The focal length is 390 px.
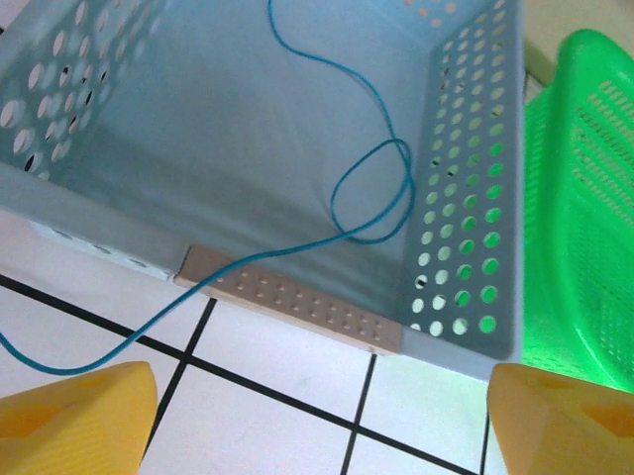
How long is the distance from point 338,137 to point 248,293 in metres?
0.164

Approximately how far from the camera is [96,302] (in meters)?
0.171

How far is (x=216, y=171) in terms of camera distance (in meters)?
0.211

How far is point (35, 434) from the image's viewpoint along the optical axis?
0.061 m

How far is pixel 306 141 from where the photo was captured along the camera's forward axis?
0.796 ft

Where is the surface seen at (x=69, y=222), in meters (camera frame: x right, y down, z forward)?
(-0.063, -0.005, 0.100)

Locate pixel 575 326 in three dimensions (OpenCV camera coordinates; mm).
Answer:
(115, 38, 172)

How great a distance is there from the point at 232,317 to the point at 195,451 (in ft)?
0.203

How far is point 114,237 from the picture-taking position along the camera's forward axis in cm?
10.4

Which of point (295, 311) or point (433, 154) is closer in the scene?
point (295, 311)

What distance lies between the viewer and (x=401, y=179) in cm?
27.3

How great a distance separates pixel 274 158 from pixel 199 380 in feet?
0.414

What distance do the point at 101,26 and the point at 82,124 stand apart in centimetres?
4.2

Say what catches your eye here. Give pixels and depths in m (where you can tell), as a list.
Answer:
- pale blue basket (466, 198): 0.232 m
- blue cable (409, 182)

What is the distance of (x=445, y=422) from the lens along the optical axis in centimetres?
24.2

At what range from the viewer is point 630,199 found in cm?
37.7

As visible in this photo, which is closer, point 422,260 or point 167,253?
point 167,253

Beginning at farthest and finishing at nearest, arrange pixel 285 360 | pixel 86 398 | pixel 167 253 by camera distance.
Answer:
pixel 285 360 → pixel 167 253 → pixel 86 398
